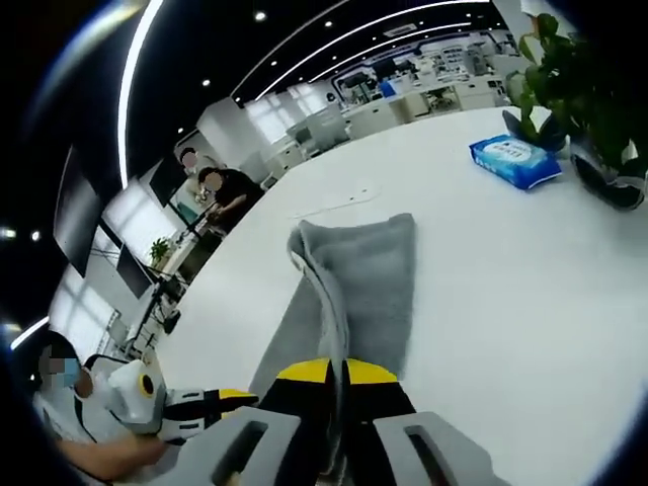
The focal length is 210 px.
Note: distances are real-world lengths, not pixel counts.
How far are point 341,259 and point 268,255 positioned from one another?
10.15 inches

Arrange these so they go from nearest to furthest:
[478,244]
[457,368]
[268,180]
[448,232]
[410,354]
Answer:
[457,368] < [410,354] < [478,244] < [448,232] < [268,180]

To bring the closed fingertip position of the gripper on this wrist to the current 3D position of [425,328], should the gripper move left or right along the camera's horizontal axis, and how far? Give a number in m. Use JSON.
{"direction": "right", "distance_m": 0.079}

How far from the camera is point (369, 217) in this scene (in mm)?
383

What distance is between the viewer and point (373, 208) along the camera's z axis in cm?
39.9

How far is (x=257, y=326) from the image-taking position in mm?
328

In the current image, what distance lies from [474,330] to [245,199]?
2.225 meters

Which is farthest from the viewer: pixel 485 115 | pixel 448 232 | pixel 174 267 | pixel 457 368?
pixel 174 267

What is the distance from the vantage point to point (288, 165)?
10.179ft

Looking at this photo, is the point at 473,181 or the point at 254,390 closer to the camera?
the point at 254,390

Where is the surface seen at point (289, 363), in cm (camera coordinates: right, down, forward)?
(-5.7, 13.0, 24.0)

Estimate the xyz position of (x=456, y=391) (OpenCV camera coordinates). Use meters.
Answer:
(0.101, 0.109, 0.131)

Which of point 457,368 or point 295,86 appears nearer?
point 457,368

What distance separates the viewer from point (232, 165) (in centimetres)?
374.0

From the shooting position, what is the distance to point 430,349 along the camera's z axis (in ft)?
0.563

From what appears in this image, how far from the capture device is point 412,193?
1.192 feet

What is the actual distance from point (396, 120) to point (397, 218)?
2.419 metres

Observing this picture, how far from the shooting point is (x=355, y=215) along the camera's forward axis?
41.2 cm

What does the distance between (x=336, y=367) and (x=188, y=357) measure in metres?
0.464

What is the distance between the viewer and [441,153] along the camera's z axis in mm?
420

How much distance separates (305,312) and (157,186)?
222.9 cm

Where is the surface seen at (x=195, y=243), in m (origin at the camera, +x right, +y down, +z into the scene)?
(-1.448, -0.171, 1.894)

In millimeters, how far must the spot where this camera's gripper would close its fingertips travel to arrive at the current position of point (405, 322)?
101

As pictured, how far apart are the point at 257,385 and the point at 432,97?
5.057m

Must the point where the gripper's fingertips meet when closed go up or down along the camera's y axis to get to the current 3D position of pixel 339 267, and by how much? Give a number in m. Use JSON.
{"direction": "up", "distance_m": 0.044}

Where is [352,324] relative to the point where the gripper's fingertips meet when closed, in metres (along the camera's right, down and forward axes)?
(0.009, 0.018, 0.105)

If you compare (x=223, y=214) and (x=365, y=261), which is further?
(x=223, y=214)
